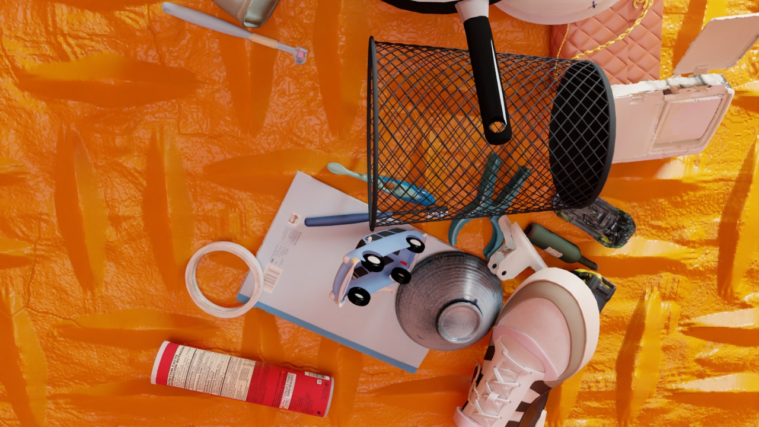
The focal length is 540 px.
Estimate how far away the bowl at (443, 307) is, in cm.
65.2
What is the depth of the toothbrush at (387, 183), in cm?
63.2
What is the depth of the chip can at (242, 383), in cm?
67.9
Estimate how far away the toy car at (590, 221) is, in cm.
64.5
